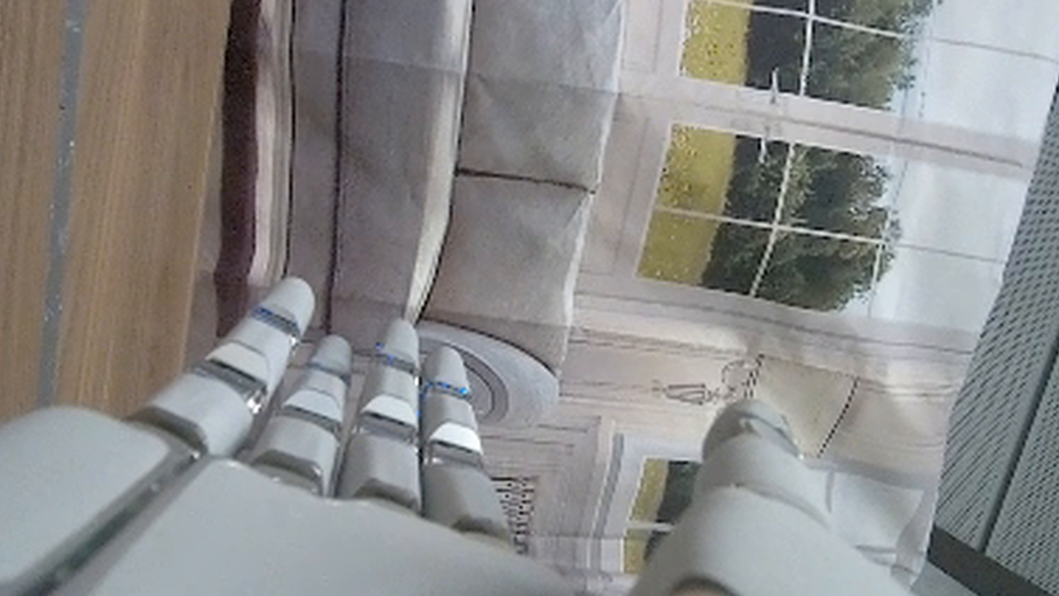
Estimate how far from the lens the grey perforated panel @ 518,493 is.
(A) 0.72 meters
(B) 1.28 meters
A
